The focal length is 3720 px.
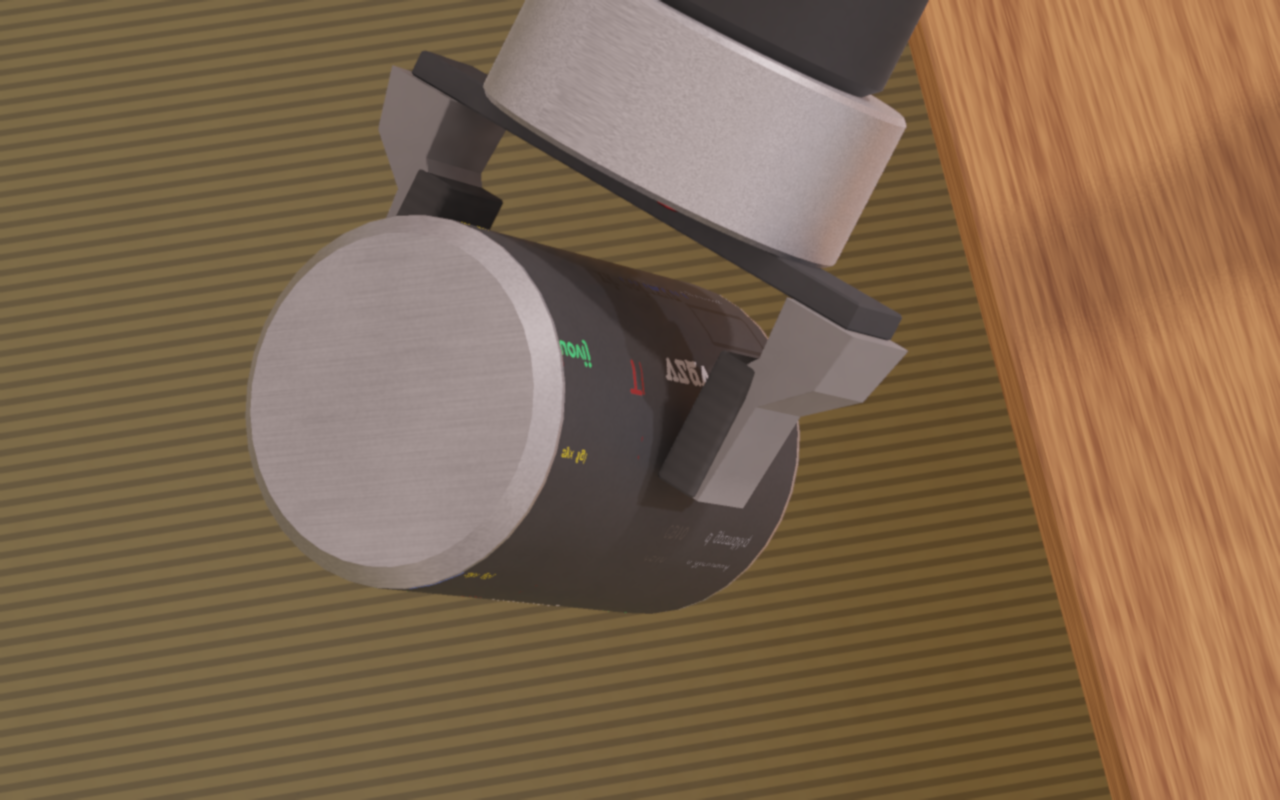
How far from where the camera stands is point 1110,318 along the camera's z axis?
118.2 cm

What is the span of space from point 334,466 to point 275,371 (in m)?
0.024

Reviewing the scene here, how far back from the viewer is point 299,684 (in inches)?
73.40

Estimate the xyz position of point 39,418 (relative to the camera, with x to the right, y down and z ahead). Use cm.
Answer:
(-31.3, 1.0, 193.8)

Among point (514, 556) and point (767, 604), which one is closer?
point (514, 556)

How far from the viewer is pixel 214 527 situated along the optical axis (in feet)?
6.259

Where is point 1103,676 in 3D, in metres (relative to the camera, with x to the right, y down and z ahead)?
(0.140, 0.083, 1.121)

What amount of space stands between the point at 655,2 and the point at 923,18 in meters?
0.524

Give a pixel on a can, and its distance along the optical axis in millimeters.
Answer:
(498,421), 716 millimeters

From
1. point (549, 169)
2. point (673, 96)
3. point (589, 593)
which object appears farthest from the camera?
point (549, 169)

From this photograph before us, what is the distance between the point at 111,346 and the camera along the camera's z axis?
1960 millimetres

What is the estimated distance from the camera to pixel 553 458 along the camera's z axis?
28.13 inches

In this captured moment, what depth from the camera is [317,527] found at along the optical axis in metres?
0.734

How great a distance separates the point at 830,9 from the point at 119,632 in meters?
1.201

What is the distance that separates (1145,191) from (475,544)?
0.535 metres

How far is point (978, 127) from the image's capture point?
1.218 m

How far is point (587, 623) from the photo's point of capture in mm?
1882

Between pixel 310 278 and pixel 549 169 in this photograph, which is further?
pixel 549 169
